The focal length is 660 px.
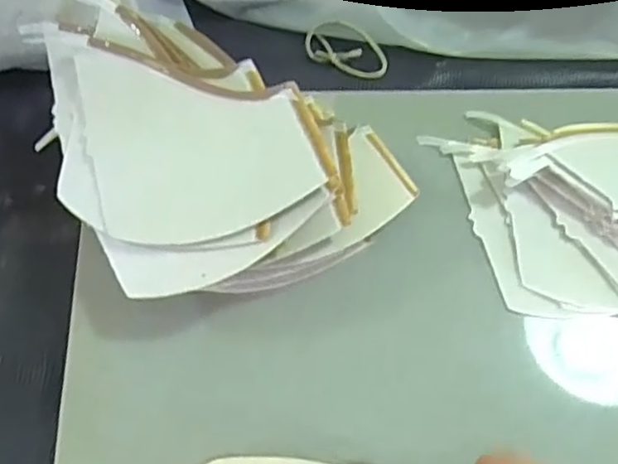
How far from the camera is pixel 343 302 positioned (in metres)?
0.26

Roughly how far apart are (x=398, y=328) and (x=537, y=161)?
87 millimetres

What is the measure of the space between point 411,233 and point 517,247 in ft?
0.14

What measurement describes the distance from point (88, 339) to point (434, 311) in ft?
0.44

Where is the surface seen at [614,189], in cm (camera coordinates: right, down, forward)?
(12.1, -1.7, 26.1)

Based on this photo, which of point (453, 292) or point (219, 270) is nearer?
point (219, 270)

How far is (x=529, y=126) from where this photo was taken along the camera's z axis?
290 millimetres

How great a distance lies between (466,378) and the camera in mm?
250

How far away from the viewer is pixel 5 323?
0.27 metres

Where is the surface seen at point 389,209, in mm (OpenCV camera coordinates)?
(32, -9, 259)

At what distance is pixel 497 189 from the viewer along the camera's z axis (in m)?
0.28

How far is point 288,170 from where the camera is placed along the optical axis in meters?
0.22

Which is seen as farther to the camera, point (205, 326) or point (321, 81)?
point (321, 81)

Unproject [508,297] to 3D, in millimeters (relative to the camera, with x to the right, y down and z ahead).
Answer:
(79, 26, 261)

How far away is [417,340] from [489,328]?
0.03 metres

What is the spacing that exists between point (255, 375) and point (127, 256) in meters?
0.07

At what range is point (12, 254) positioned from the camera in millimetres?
284

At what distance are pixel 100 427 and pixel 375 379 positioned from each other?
102 millimetres

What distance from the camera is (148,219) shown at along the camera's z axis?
0.23 m

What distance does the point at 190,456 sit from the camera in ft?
0.76

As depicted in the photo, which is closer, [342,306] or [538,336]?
[342,306]

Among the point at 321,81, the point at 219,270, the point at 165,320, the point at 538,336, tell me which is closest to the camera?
the point at 219,270

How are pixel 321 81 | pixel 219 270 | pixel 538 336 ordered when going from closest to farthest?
1. pixel 219 270
2. pixel 321 81
3. pixel 538 336
